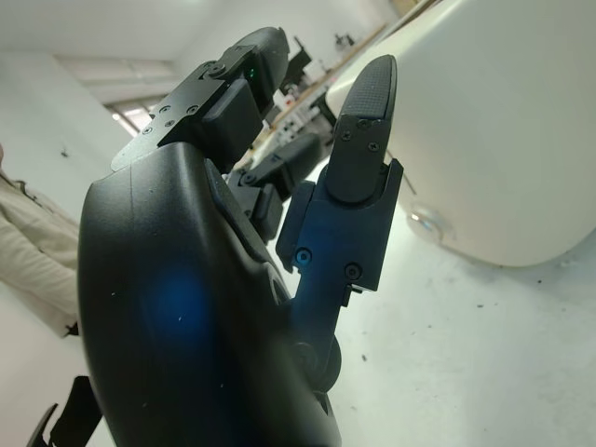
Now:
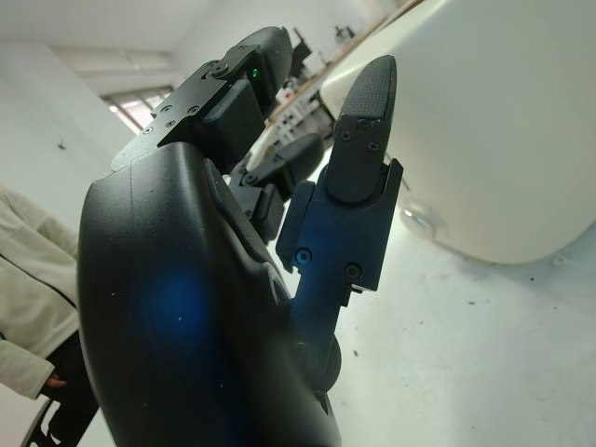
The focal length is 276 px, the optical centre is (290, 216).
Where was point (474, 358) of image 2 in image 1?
[484, 360]
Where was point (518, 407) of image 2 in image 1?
[529, 409]
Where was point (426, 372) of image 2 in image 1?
[435, 376]
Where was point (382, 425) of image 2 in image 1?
[392, 429]
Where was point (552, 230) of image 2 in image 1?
[559, 233]
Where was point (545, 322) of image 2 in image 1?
[553, 324]
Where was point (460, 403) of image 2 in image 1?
[471, 406]
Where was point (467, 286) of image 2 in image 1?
[475, 289]
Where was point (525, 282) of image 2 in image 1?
[533, 285]
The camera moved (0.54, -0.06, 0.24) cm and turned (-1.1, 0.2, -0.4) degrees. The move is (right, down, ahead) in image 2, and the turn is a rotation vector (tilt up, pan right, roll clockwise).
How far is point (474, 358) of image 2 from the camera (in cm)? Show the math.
In image 1: (484, 360)
Lens distortion: small
With the camera's turn undone = (484, 360) rotated by (1.1, -0.2, 0.4) degrees = (480, 354)
Disparity in x = 480 − 474 = 6 px, too small to triangulate
Depth by eye ≈ 17.3 cm
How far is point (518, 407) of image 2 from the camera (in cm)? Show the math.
In image 1: (529, 409)
Lens distortion: too large to triangulate
Depth by eye ≈ 14.1 cm
